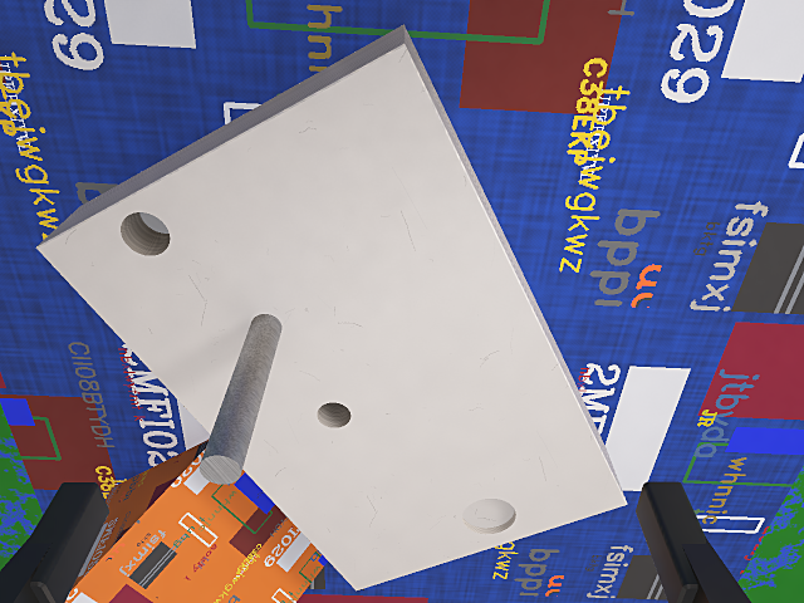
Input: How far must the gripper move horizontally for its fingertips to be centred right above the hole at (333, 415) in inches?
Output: 3.0
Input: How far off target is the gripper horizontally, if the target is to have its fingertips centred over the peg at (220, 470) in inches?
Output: 2.0
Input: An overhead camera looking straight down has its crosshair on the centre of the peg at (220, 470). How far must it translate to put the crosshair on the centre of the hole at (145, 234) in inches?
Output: 2.0
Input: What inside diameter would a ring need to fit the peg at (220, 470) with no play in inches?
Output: 0.4
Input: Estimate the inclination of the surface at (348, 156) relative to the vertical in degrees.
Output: 90
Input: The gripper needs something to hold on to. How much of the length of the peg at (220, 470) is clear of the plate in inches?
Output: 2.7
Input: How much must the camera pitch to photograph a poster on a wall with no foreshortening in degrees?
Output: 58
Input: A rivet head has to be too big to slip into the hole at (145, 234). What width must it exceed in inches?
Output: 0.6
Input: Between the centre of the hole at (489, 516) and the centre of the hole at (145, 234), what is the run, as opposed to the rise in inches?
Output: 7.5
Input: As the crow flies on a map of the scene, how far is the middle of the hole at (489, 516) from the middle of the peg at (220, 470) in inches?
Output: 5.4
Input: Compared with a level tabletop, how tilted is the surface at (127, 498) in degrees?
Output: 90
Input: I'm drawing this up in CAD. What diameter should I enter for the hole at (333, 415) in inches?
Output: 0.5
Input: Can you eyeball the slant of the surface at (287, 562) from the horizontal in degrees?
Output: 43
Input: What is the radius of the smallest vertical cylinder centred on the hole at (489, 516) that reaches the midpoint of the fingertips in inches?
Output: 5.6
